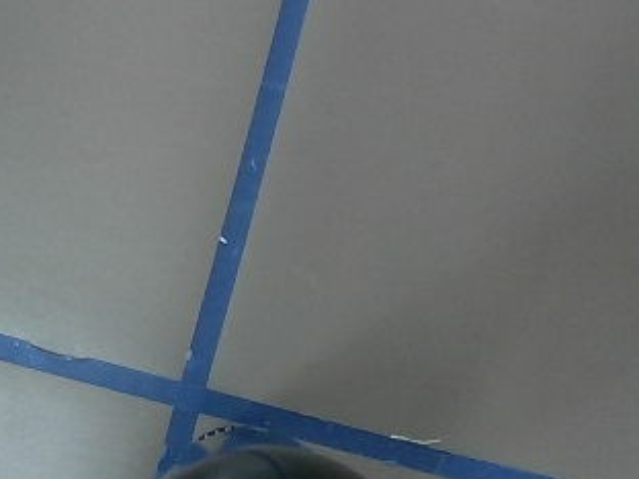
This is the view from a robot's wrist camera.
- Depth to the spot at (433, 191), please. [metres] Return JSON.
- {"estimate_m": 0.368}
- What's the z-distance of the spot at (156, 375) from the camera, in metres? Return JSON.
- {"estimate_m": 0.354}
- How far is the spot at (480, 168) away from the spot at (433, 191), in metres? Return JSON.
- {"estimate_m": 0.020}
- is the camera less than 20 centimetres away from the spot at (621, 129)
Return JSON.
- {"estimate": false}
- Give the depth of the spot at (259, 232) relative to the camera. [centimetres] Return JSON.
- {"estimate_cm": 36.1}
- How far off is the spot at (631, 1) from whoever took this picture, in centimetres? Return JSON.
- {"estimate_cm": 37.8}
